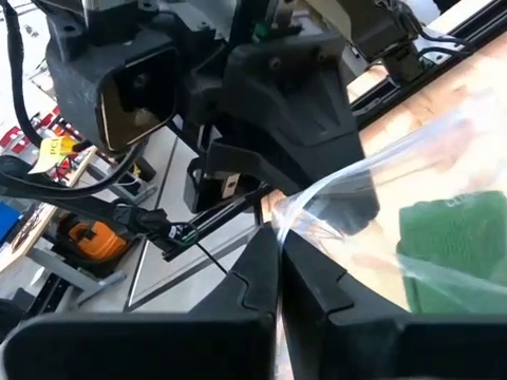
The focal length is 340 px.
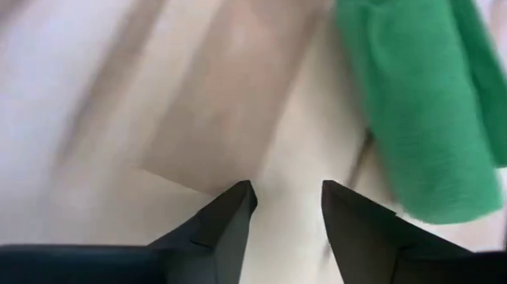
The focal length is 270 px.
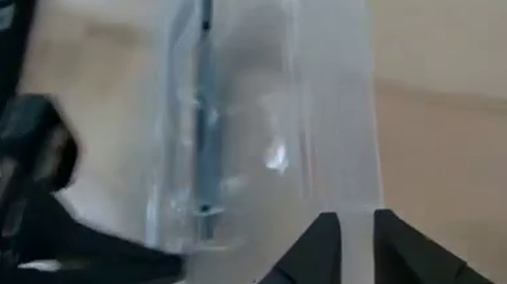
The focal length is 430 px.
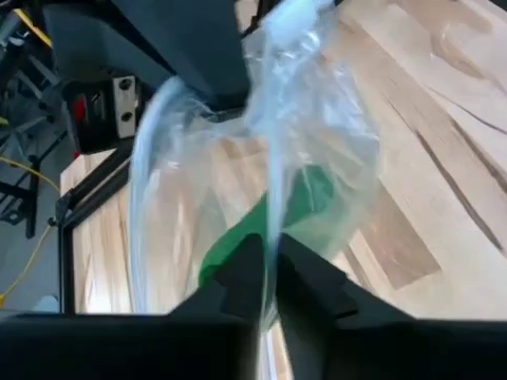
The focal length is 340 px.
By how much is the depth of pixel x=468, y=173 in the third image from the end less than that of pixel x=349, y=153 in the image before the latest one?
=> 0.07 m
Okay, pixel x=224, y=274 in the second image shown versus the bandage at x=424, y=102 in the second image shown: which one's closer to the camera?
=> pixel x=224, y=274 in the second image shown
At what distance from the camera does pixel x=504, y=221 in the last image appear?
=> 0.30 m
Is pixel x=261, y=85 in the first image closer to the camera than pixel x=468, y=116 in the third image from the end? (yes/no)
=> no
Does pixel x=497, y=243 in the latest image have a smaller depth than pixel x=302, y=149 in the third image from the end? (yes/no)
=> no
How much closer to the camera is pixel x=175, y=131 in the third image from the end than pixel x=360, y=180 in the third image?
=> 0.07 m
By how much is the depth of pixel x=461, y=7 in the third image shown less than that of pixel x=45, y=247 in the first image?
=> 2.86 m
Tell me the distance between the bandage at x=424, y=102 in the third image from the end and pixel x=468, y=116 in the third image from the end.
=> 0.02 m
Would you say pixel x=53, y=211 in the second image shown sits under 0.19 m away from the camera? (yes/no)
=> yes
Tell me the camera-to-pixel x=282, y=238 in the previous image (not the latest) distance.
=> 0.20 m
